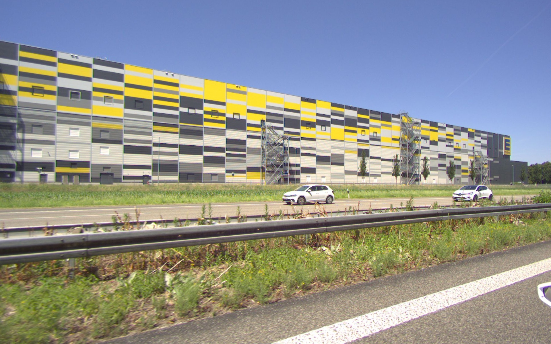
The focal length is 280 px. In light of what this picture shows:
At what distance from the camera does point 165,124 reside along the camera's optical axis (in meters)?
72.6

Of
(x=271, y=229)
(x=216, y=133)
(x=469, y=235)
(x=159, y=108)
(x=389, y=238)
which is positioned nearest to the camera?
(x=271, y=229)

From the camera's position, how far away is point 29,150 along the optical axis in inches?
2329

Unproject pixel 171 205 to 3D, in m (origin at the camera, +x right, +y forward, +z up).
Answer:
(-6.61, 17.63, -1.91)

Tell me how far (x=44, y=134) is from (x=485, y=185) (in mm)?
77522

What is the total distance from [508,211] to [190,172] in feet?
239

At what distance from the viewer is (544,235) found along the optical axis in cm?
783

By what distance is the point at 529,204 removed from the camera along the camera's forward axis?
10.5 m

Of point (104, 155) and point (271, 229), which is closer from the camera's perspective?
point (271, 229)

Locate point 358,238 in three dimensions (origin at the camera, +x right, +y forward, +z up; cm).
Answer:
(171, 603, -133)

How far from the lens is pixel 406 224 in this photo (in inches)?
301

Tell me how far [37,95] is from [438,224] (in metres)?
78.3

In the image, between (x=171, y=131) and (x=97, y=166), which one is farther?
(x=171, y=131)

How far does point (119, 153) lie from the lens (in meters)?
67.3

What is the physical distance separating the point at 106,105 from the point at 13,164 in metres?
21.4

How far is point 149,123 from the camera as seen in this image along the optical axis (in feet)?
232

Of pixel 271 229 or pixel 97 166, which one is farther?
pixel 97 166

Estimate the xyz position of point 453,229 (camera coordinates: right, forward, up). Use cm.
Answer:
(462, 743, -140)

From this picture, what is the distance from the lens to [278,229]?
202 inches

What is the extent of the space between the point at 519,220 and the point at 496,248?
16.7 ft

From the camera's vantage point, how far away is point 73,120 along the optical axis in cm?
6301

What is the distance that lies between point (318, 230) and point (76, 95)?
7601cm

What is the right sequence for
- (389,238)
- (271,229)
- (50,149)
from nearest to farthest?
(271,229), (389,238), (50,149)
